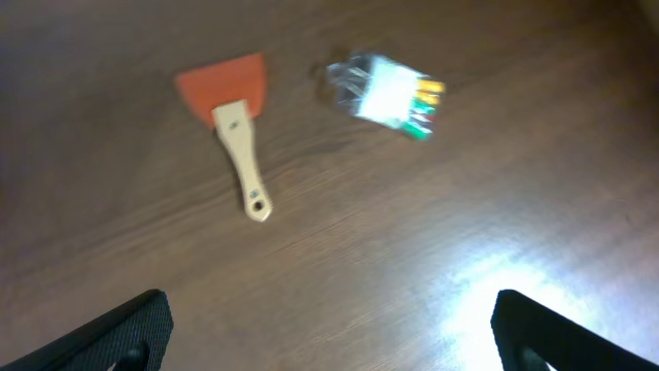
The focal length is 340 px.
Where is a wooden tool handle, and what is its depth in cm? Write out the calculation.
Location: (234, 125)
Endpoints: (228, 104), (262, 221)
Span in pixels = √((262 - 228)² + (221 - 104)²) = 122 px
True span ≈ 12.9 cm
Distance from the camera = focal length · true span / span in pixels = 340 · 12.9 / 122 = 36.0 cm
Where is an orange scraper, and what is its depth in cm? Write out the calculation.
Location: (222, 87)
Endpoints: (218, 64), (258, 221)
Span in pixels = √((258 - 218)² + (221 - 64)²) = 162 px
True span ≈ 18.1 cm
Distance from the camera = focal length · true span / span in pixels = 340 · 18.1 / 162 = 38.0 cm
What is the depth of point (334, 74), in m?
0.370
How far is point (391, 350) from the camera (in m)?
0.359
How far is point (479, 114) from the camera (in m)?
0.393
